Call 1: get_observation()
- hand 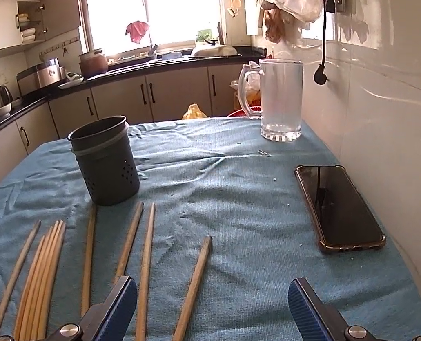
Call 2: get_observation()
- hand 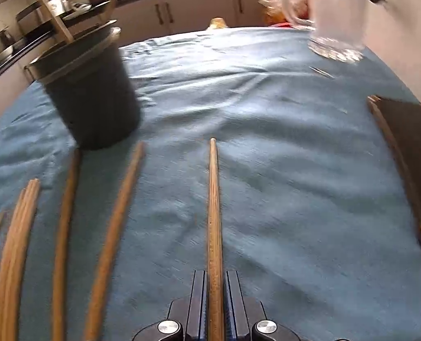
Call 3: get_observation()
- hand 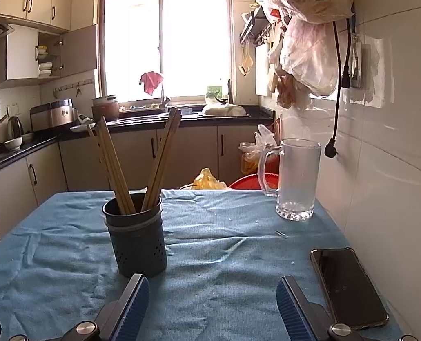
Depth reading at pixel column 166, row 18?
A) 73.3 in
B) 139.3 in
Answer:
A
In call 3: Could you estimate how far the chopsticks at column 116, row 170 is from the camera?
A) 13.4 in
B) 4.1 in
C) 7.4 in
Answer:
A
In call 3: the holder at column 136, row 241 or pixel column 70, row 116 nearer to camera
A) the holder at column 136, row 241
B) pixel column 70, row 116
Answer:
A
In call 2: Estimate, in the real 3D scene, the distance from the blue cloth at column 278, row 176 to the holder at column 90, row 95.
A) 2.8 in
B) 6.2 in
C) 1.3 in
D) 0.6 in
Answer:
B
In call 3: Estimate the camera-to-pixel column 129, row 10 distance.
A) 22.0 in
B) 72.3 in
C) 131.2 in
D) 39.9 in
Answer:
B
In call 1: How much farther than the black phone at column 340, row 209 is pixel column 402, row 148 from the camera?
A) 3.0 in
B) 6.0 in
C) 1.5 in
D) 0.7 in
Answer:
A
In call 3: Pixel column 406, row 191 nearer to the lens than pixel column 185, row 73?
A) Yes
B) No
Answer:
A
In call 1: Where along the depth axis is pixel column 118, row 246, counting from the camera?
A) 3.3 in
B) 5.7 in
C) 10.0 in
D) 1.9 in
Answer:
C
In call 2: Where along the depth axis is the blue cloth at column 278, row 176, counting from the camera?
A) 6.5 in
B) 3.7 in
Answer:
A
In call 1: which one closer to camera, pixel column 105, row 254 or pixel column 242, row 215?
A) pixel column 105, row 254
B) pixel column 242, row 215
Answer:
A
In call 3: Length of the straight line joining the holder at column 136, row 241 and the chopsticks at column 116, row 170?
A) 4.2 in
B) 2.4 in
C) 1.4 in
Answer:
A
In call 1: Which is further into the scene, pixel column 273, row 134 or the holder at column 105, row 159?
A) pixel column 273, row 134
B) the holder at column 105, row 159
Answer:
A
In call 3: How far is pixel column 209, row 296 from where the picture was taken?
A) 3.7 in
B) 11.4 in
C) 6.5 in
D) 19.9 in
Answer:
B
